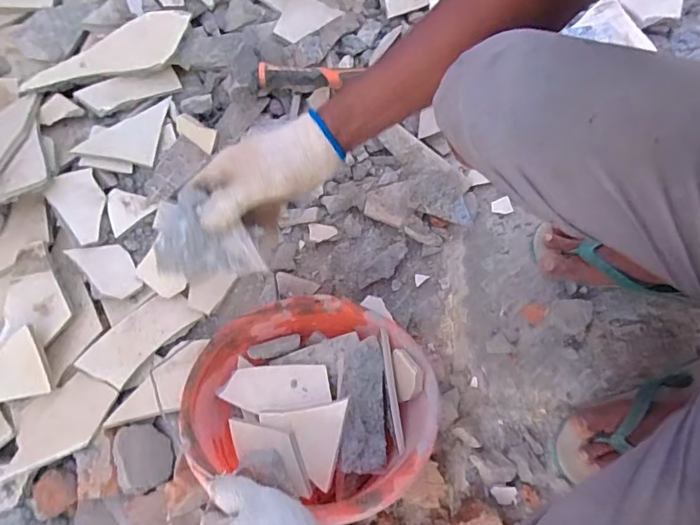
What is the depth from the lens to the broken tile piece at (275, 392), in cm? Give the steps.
Edge pixels: (219, 395), (329, 384)
True span across the view ≈ 12.0 cm
Apparent span = √((329 − 219)² + (395 − 384)²) = 111 px
Focal length ≈ 470 px
Distance = focal length × true span ÷ apparent span = 470 × 12.0 ÷ 111 = 50.8 cm
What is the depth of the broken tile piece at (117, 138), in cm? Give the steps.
Edge pixels: (71, 152), (168, 111)
True span across the view ≈ 15.0 cm
Apparent span = √((168 − 71)² + (152 − 111)²) = 105 px
Distance = focal length × true span ÷ apparent span = 470 × 15.0 ÷ 105 = 67.1 cm
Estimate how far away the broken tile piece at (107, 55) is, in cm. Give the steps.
Edge pixels: (26, 93), (187, 13)
True span across the view ≈ 24.4 cm
Apparent span = √((187 − 26)² + (93 − 13)²) = 180 px
Distance = focal length × true span ÷ apparent span = 470 × 24.4 ÷ 180 = 63.7 cm
